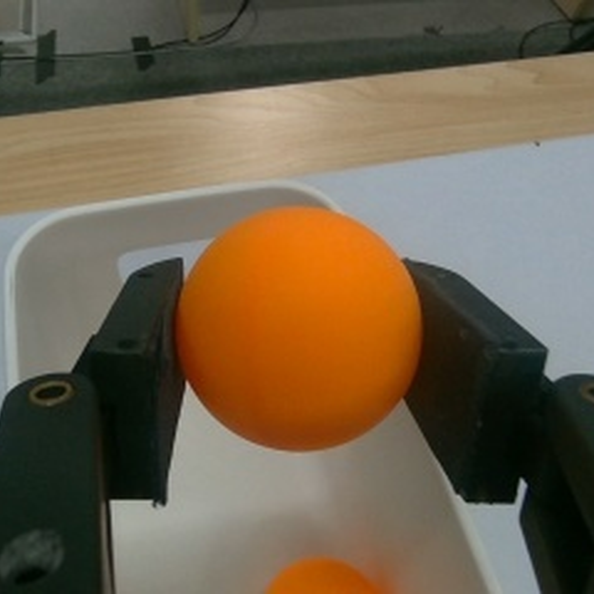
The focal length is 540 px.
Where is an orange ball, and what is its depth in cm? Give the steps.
Pixel: (298, 308)
Endpoints: (176, 329), (419, 329)
Size in pixels = 419 - 176 = 243 px
Physical size: about 4.0 cm
Distance from the camera = focal length * physical size / size in pixels = 540 * 4.0 / 243 = 8.9 cm
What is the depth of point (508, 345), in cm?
7.3
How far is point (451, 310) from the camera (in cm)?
8.4
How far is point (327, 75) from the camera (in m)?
1.49
